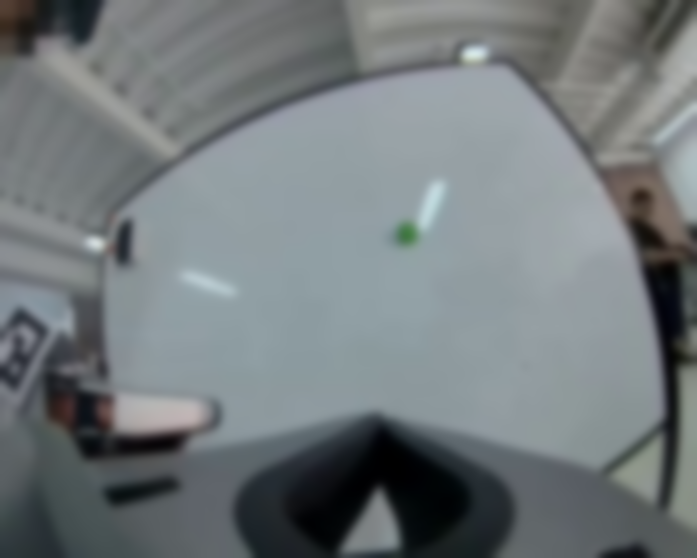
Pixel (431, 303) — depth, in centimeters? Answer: 29.9
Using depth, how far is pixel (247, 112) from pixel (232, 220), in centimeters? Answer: 165.7
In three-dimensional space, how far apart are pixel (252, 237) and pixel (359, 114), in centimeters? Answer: 30.9
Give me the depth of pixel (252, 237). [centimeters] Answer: 38.4
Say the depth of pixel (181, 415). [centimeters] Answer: 13.9
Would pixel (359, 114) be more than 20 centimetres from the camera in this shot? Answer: Yep.
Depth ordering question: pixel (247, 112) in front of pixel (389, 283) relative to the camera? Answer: Nope.
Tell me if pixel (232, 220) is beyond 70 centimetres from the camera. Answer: Nope.
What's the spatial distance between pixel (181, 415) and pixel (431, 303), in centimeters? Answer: 29.5
